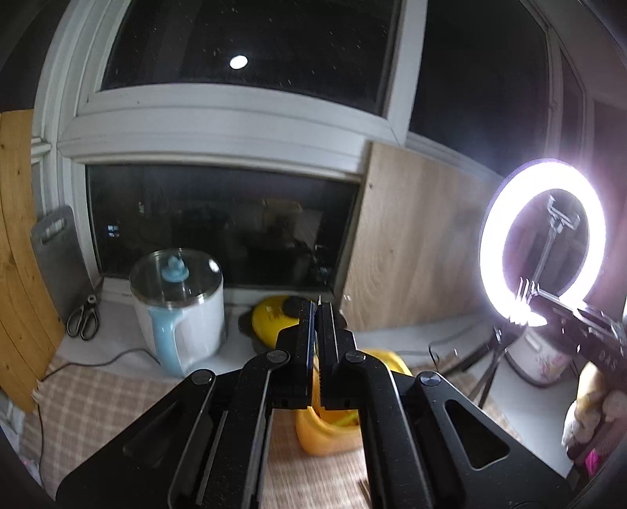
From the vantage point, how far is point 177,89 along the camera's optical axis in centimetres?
29.5

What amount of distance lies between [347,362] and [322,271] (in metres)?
0.526

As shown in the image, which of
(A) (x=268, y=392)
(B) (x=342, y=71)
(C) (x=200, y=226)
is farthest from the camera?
(C) (x=200, y=226)

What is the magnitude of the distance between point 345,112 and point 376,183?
0.146m

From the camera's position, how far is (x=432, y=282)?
0.555 metres

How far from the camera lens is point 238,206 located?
47.8 cm

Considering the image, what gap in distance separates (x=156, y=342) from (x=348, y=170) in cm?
42.9

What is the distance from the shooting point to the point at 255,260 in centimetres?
54.5

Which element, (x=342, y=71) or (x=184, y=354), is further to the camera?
(x=342, y=71)

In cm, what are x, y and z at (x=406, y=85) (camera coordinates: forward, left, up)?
(38.6, -18.9, 33.4)

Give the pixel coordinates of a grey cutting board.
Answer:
(58, 250)

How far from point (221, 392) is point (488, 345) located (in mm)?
450

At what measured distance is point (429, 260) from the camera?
52.5 cm

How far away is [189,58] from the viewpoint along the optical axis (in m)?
0.290

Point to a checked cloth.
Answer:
[98,399]

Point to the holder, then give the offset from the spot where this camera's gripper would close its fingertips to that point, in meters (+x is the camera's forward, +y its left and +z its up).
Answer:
(329, 435), offset (0.060, -0.016, -0.155)

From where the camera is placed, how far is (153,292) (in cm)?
30.1

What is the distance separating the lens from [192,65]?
0.980 feet

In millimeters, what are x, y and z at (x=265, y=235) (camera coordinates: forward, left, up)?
(524, 106, 27)

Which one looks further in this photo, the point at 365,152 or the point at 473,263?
the point at 473,263
